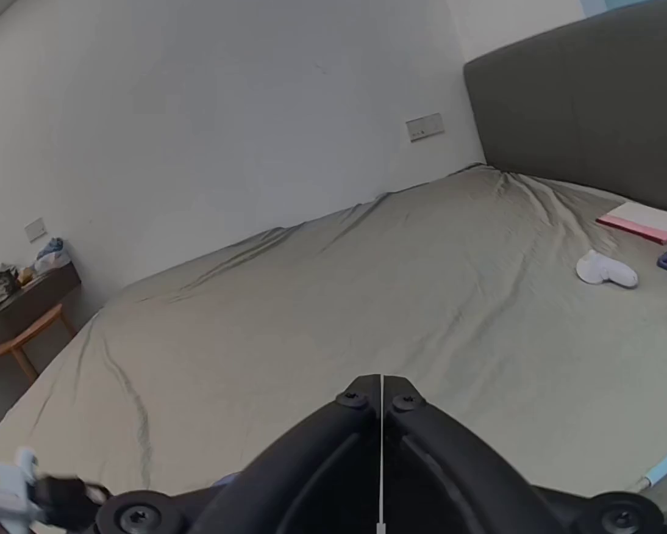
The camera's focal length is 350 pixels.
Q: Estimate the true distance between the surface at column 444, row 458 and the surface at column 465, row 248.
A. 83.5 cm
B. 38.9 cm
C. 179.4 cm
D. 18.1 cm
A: A. 83.5 cm
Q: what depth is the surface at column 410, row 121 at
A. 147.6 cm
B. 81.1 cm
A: A. 147.6 cm
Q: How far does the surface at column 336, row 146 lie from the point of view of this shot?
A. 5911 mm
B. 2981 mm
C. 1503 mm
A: C. 1503 mm
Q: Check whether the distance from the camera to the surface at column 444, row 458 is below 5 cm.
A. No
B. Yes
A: A. No
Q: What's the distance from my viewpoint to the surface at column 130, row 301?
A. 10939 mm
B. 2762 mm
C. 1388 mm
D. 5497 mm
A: C. 1388 mm
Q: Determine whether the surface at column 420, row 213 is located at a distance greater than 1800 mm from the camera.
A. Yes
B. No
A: B. No
